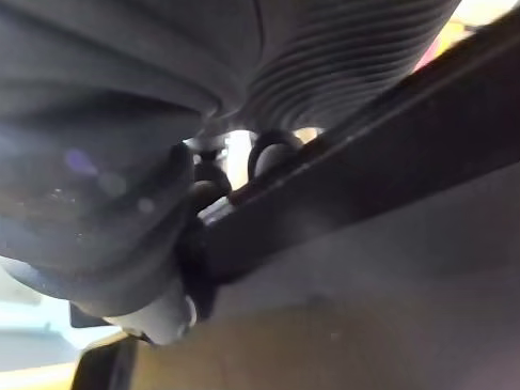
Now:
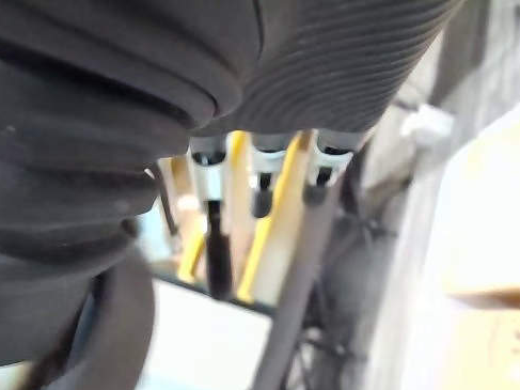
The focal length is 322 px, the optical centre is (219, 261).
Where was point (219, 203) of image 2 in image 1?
moved
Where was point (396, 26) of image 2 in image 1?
on the gripper
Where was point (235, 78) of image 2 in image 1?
on the gripper
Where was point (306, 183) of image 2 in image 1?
moved
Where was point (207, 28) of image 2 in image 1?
on the gripper
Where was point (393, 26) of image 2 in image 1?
on the gripper
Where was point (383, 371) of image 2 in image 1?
out of view
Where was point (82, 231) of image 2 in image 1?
on the gripper
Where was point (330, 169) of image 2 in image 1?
moved
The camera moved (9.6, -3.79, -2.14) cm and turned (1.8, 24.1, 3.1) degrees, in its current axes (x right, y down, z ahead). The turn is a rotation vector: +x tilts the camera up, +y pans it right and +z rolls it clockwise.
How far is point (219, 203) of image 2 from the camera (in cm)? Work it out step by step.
In image 1: it moved, so can't triangulate
Depth by eye ~ 11.9 cm
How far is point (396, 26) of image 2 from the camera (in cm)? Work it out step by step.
In image 1: it moves with the camera, so can't triangulate
Depth by eye ~ 5.0 cm
